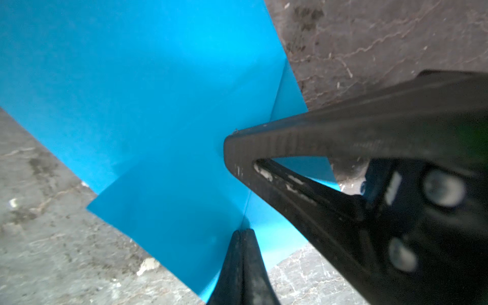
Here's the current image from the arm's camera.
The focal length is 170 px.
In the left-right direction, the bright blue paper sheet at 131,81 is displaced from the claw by 44mm to the left.
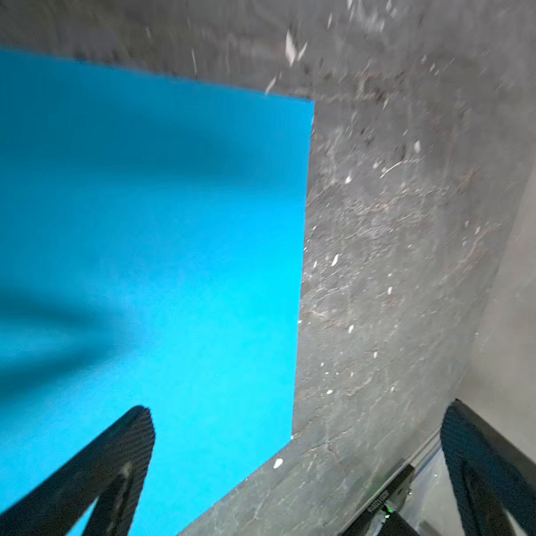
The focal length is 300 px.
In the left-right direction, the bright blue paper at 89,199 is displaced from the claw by 62mm to the left.
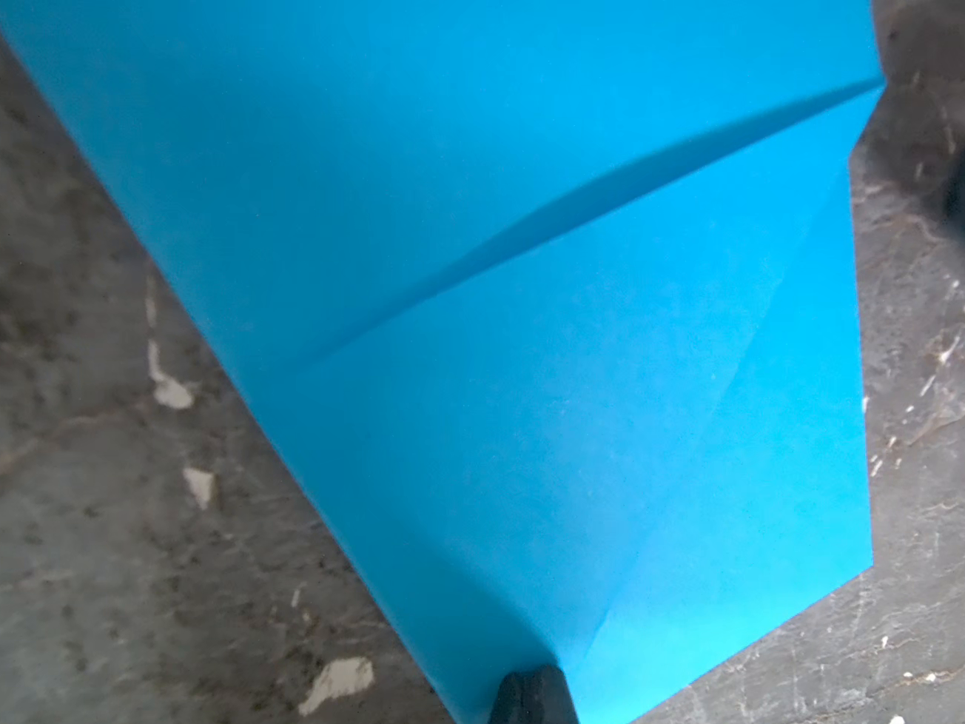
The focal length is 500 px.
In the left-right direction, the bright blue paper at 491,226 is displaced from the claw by 4mm to the left.
